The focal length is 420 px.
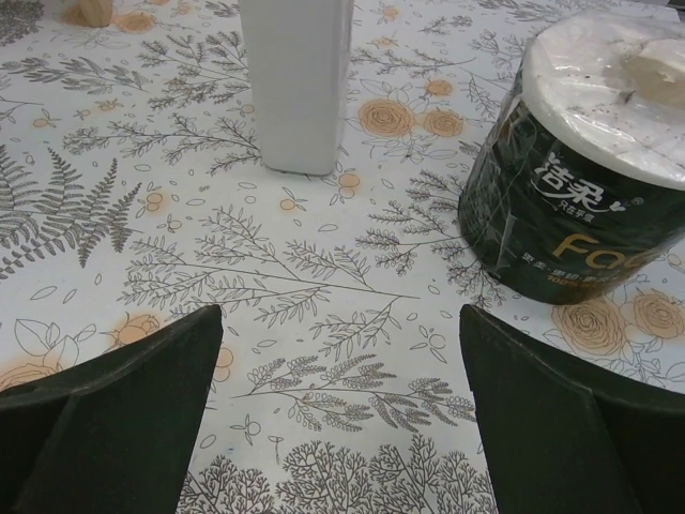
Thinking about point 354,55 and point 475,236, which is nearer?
point 475,236

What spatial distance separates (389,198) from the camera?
0.847 feet

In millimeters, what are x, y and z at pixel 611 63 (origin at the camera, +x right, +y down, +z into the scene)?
(108, -80, 167)

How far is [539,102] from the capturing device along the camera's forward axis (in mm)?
159

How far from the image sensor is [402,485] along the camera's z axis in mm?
178

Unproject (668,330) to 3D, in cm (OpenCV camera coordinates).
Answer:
(17.5, 3.7, 22.3)

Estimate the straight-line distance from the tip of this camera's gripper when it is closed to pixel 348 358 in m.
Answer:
0.063

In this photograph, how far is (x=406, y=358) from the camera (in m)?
0.207

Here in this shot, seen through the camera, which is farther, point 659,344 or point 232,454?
point 659,344

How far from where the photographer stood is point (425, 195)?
261 millimetres

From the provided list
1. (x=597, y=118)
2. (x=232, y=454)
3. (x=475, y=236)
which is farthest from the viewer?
(x=475, y=236)

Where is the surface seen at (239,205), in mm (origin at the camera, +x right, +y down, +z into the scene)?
(-61, -33, 249)

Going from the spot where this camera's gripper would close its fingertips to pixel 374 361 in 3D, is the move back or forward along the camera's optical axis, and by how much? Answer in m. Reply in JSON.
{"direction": "forward", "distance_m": 0.056}

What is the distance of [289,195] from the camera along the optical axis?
0.255 meters

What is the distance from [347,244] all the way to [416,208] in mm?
51

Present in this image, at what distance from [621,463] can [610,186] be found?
0.120 meters

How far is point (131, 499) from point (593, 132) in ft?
0.573

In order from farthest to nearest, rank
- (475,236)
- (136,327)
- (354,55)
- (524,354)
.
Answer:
(354,55), (475,236), (136,327), (524,354)

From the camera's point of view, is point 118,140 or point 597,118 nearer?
point 597,118

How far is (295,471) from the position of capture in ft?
0.585

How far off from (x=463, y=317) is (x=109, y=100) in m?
0.282

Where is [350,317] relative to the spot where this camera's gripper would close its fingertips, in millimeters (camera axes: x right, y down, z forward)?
(5, 9, 67)

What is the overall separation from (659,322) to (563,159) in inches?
5.23

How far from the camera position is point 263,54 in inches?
7.69

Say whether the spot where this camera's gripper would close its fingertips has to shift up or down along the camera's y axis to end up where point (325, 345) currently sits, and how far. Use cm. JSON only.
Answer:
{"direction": "down", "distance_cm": 2.2}

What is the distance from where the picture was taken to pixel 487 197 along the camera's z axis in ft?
0.682

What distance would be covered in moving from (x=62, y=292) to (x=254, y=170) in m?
0.125
